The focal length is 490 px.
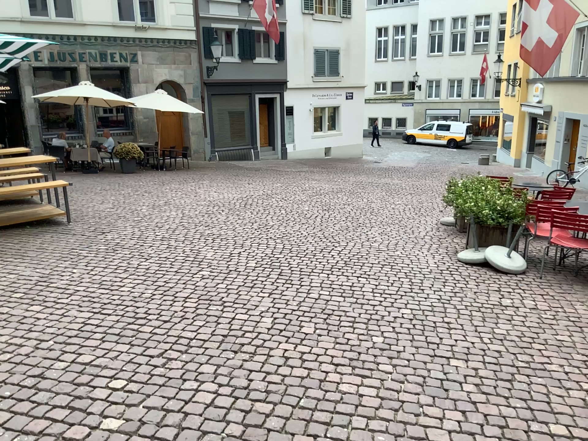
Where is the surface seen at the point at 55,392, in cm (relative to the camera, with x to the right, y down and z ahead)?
(-131, 97, 274)

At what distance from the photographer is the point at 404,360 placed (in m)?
3.32

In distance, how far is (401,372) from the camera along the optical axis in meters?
3.14

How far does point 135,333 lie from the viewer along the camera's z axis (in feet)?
11.8

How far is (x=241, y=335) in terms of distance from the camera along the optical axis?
12.0 ft

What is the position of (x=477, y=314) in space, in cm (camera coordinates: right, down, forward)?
(164, 82, 425)

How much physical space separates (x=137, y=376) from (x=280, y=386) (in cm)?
86

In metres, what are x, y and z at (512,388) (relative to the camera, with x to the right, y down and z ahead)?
(1.37, 1.03, 2.99)

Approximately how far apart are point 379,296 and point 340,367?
160 cm

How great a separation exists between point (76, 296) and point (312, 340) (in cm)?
224

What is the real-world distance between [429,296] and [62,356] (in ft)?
10.6

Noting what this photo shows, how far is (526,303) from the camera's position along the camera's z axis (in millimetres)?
4590

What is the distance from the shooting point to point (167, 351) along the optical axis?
3330mm

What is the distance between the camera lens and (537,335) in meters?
3.85

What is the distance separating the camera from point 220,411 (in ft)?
8.60

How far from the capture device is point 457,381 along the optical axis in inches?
120
